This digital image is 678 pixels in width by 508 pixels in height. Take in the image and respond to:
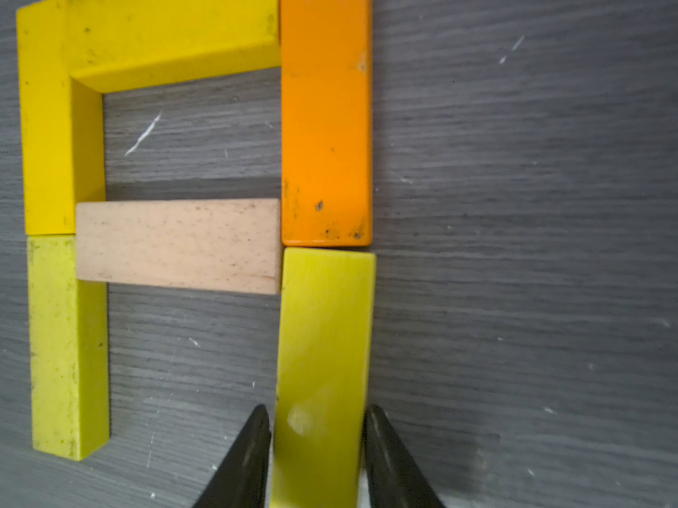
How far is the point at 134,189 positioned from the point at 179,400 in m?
0.087

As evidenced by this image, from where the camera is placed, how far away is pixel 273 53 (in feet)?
0.317

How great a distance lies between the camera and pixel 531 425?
90 millimetres

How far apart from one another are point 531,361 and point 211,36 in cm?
14.2

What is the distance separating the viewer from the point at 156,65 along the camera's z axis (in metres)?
0.101

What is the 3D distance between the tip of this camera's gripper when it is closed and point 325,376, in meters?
0.019

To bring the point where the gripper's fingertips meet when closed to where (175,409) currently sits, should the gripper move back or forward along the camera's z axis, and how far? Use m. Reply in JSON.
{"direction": "forward", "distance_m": 0.024}

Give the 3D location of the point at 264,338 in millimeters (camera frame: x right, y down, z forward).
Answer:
(-29, 31, 109)

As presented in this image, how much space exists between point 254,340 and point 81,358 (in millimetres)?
75

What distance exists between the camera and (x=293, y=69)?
9.0 centimetres

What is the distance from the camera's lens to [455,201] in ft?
0.306

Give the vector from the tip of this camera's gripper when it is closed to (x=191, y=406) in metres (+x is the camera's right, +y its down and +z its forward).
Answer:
(-0.058, 0.009, 0.022)

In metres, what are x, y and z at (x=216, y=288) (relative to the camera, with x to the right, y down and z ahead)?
(-0.043, 0.011, 0.097)

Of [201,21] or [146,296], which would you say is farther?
[146,296]

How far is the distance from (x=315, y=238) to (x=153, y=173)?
8.2cm

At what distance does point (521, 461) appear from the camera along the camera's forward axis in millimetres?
91

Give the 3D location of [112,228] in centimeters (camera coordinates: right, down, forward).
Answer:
(-8.7, -0.9, 10.4)

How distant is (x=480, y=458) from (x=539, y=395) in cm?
2.6

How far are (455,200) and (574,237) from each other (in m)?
0.034

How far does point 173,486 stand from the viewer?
0.393 feet

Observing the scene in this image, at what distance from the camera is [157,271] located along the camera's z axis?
0.101 metres

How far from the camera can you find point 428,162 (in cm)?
9.5

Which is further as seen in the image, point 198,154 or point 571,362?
point 198,154

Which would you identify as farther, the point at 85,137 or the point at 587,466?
the point at 85,137

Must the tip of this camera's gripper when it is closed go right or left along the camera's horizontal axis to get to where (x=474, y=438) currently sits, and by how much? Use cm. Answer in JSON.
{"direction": "right", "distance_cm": 4.8}
